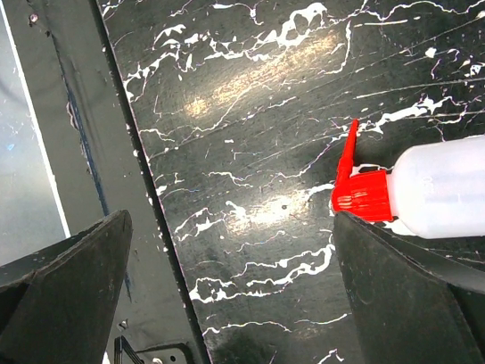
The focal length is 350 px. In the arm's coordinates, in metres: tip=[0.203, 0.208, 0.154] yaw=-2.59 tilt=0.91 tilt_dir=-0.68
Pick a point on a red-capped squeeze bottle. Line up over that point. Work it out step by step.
Red-capped squeeze bottle: pixel (455, 183)
Where the gripper would land: (303, 192)
Gap right in the image ≈ 0.098 m
Gap up in the image ≈ 0.012 m
Image right, in the arm's axes = (cos(yaw), sin(yaw)) = (cos(-2.59), sin(-2.59)) = (-0.852, -0.524)
Image up, in the arm's axes = (-sin(yaw), cos(yaw)) = (0.524, -0.852)
Move = gap right × image right + gap up × image up = 0.098 × (-0.852, -0.524) + 0.012 × (0.524, -0.852) = (-0.077, -0.062) m
Goal = tip + move = (0.203, 0.208) + (-0.077, -0.062) = (0.126, 0.146) m
Length of the move = √((-0.077)² + (-0.062)²) = 0.099 m
Lined up already (within 0.02 m)? 0.099 ≥ 0.02, so no
